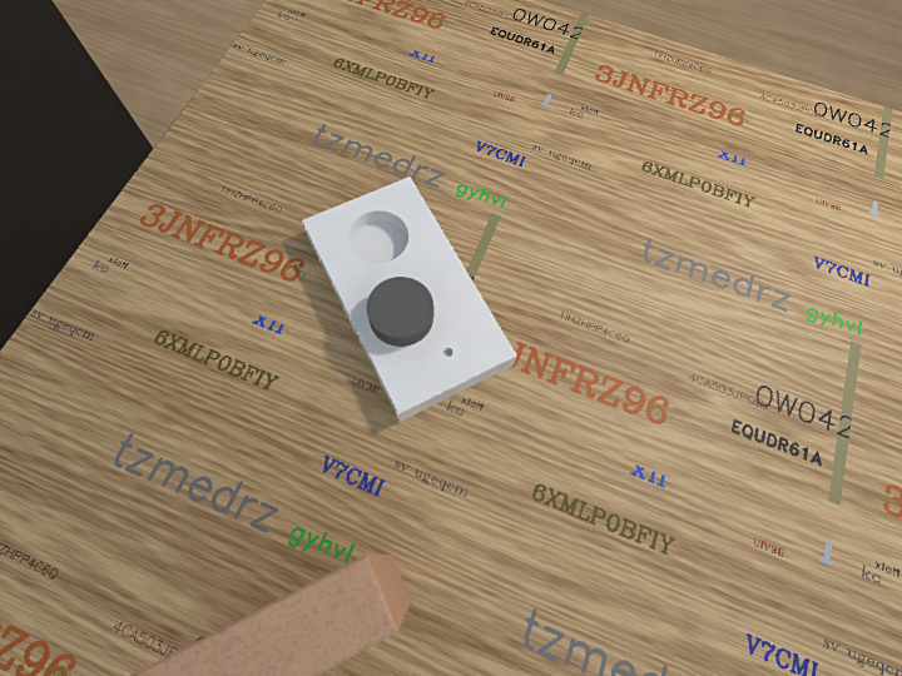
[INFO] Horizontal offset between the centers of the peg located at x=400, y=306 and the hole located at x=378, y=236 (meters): 0.045
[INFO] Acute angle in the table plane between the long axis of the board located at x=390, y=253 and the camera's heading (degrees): 33
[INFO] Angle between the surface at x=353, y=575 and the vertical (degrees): 90
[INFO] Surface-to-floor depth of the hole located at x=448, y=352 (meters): 0.003
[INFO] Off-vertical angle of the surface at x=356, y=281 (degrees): 90
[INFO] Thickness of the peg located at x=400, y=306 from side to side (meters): 0.030
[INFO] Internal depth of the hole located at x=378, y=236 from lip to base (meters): 0.010
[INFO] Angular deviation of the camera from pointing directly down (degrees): 21
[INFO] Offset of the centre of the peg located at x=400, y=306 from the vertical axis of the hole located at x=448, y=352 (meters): 0.028
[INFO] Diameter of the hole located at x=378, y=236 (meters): 0.030
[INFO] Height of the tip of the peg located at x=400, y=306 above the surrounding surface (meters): 0.011
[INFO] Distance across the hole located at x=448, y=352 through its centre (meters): 0.004
